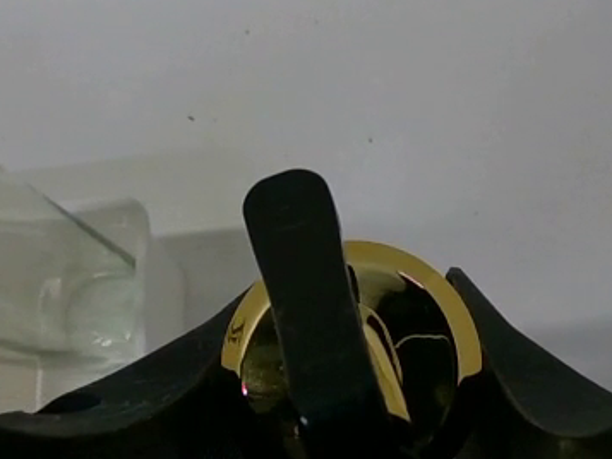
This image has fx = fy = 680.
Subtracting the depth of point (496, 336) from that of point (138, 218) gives 0.200 meters.
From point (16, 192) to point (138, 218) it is 0.065 meters.
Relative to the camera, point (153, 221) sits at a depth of 0.399 meters.
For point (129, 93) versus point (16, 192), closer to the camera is point (16, 192).
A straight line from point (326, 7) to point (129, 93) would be 0.133 meters long.
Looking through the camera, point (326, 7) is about 0.420 meters away.
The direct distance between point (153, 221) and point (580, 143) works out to 0.250 meters.
